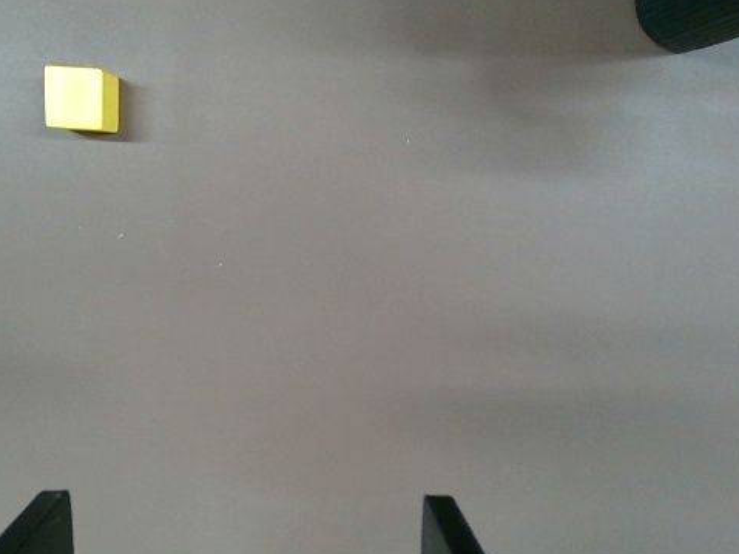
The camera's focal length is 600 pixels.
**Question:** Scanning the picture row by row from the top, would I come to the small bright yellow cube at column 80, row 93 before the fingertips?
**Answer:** yes

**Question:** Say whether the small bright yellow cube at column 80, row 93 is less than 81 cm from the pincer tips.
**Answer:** yes

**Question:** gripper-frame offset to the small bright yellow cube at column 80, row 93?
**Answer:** 16.4 cm to the left, 18.7 cm up, 36.2 cm forward

